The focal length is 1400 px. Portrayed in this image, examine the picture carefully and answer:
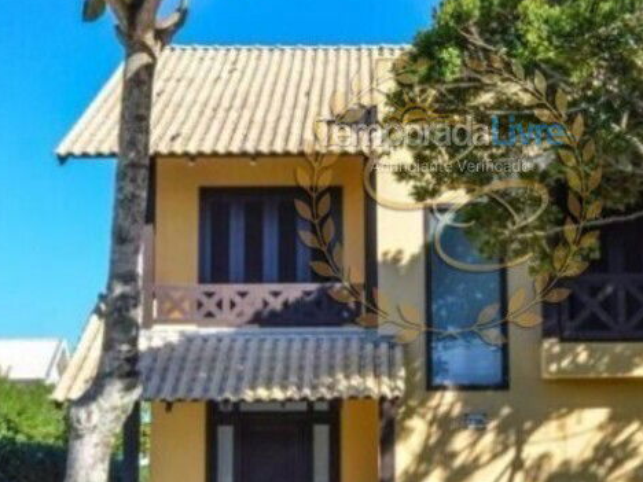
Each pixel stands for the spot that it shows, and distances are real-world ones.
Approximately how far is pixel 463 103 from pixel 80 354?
23.8 ft

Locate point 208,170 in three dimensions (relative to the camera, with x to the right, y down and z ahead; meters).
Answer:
(-1.73, -1.08, 21.71)

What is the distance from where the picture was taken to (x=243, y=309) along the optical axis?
21262 mm

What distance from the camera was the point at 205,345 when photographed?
68.1 feet

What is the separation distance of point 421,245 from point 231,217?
9.92 ft

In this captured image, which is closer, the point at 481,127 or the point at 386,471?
the point at 481,127

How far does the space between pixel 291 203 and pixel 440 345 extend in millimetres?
3176

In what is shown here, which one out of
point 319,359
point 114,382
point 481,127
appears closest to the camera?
point 114,382

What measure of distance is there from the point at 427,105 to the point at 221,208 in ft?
20.7

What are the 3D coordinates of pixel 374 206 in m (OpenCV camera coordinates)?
(0.81, -0.53, 21.45)

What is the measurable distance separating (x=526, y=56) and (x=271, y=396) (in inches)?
269

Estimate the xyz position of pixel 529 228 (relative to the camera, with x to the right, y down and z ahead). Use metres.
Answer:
(2.52, -0.15, 16.80)

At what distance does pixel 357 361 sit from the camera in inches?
791

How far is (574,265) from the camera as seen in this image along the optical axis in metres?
19.7

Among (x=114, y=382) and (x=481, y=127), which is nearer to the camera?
(x=114, y=382)

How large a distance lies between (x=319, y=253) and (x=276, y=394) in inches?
133

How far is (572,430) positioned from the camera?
20654 millimetres

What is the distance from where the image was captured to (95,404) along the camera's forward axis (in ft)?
27.8

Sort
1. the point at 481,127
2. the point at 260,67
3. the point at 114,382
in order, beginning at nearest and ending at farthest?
the point at 114,382
the point at 481,127
the point at 260,67

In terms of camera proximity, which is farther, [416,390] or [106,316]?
[416,390]

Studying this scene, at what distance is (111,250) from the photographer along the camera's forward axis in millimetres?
8639

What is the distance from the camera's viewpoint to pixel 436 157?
54.0ft

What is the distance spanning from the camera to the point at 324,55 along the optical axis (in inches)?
986
